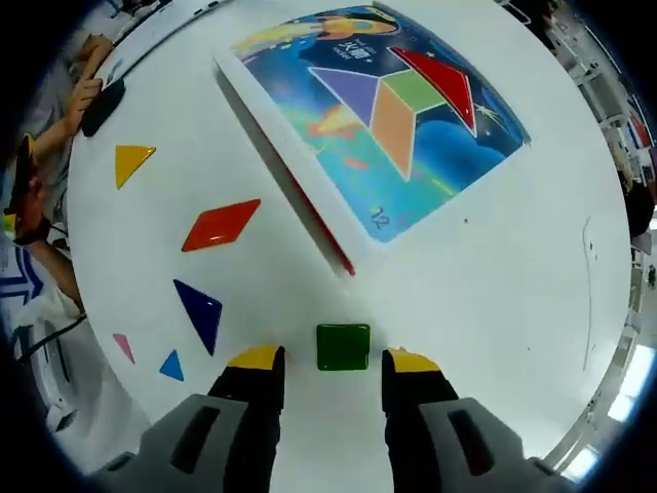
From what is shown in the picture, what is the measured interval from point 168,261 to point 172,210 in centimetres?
3.6

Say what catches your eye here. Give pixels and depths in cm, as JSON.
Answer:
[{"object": "green square", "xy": [344, 346], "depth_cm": 12.0}, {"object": "white table", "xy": [494, 298], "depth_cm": 12.3}]

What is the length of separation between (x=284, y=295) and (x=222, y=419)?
0.081 metres

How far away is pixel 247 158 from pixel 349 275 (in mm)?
96

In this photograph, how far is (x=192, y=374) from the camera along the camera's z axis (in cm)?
12.0

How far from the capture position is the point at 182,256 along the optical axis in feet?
0.395

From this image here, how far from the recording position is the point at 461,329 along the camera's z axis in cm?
12.3

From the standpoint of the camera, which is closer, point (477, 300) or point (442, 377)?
point (442, 377)

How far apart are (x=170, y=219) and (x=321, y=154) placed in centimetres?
11.3

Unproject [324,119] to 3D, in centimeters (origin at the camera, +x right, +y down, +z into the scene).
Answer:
(-0.4, -6.7, 9.8)

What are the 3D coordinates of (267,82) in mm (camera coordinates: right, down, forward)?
(-39, -101, 99)

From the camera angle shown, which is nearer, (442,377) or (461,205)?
(442,377)

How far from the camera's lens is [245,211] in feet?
0.398

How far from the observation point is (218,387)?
0.065 m

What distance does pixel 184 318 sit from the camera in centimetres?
12.0

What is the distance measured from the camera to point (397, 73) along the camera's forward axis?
9.9cm

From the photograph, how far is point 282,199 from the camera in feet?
0.400
